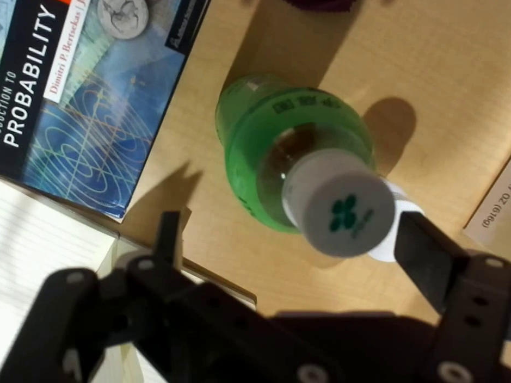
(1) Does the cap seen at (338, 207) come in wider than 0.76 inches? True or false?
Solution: True
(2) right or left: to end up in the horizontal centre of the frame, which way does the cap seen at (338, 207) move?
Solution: Left
